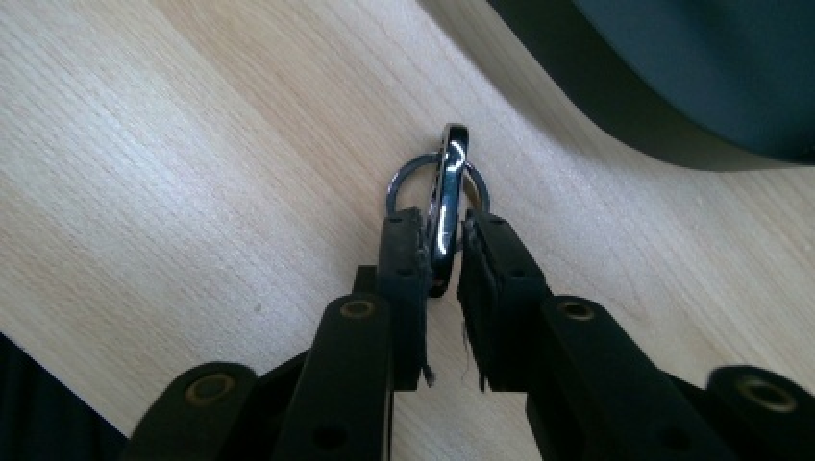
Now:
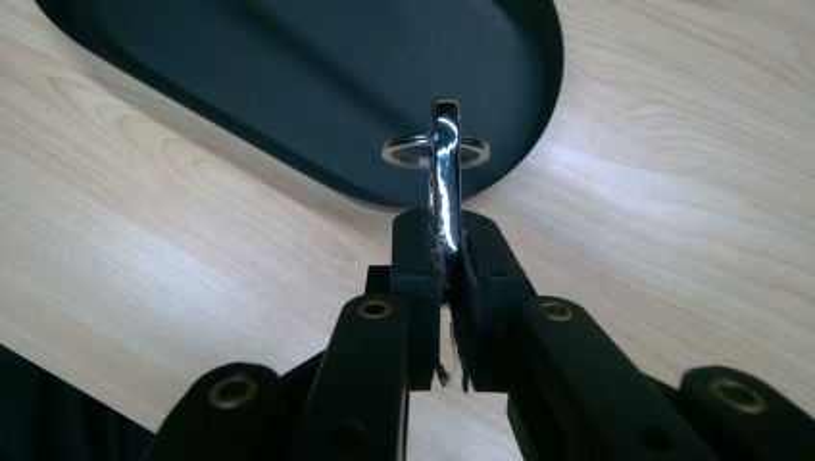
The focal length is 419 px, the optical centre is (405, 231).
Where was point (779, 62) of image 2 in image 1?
out of view
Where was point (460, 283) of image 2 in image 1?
on the gripper
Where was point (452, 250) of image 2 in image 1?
on the gripper
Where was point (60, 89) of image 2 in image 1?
out of view
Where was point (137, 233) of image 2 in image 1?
[159, 30]
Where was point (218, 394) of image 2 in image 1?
on the gripper
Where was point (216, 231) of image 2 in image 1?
[319, 79]
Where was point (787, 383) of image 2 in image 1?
out of view
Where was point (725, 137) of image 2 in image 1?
out of view
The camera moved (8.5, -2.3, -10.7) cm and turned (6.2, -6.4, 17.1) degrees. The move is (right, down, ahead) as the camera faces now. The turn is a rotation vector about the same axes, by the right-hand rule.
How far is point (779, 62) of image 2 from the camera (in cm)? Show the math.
In image 1: out of view, so can't triangulate
Depth ~ 23.5 cm
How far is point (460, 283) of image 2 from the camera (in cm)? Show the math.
In image 1: it moves with the camera, so can't triangulate
Depth ~ 8.9 cm
